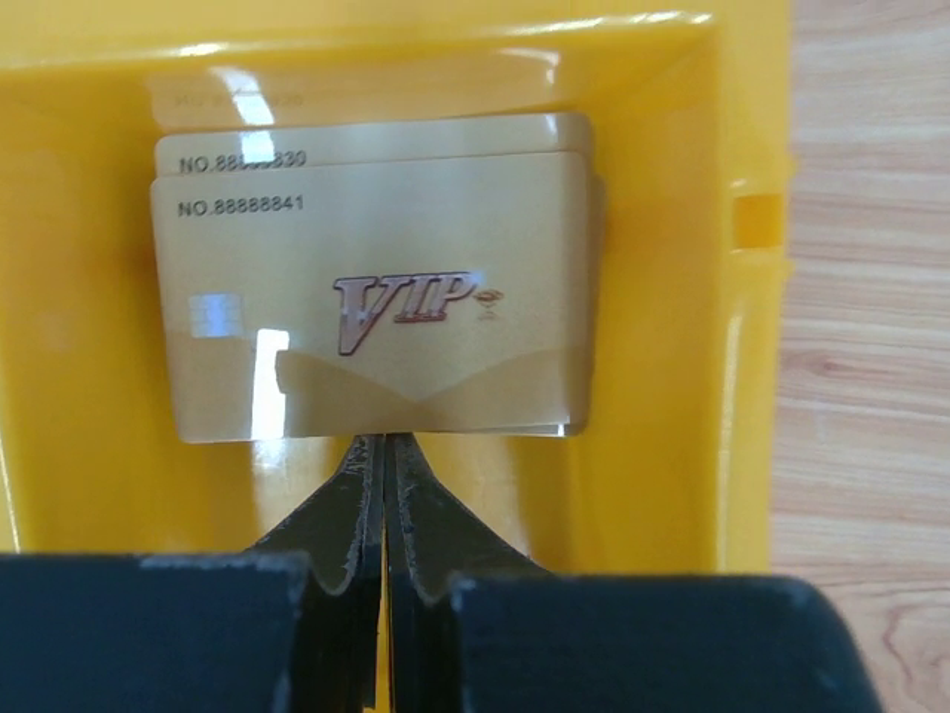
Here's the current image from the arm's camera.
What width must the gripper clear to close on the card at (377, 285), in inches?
The card at (377, 285): about 2.0 inches.
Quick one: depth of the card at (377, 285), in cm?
12.3 centimeters or so.
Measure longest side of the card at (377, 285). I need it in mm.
About 85 millimeters, I think.
